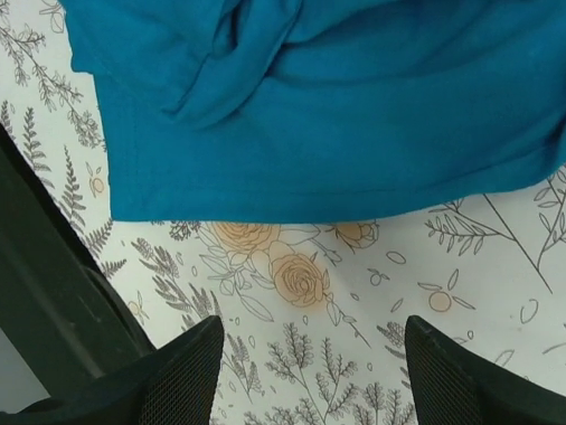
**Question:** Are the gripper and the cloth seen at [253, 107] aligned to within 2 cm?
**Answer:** no

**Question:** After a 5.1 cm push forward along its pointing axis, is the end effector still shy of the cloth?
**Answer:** yes

